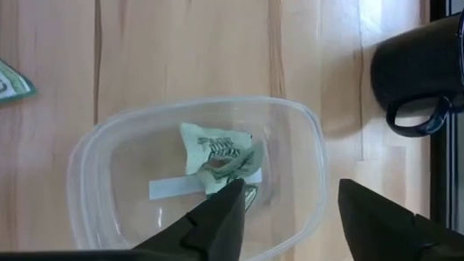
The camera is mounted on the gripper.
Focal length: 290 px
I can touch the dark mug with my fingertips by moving 13.0 cm right, 3.2 cm up and 14.6 cm forward.
